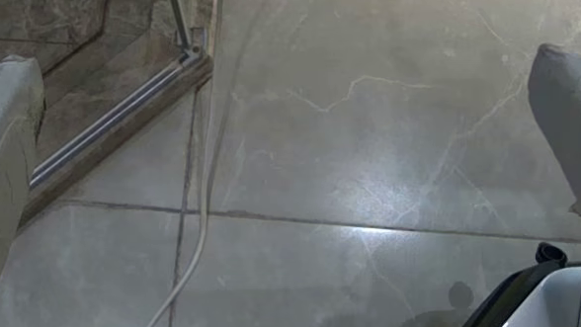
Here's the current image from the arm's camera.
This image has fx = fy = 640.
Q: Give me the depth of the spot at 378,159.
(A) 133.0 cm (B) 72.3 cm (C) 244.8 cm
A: B
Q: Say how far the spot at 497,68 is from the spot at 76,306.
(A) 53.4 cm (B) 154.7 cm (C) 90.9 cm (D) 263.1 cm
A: A
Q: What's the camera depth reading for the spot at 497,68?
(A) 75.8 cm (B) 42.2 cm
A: A
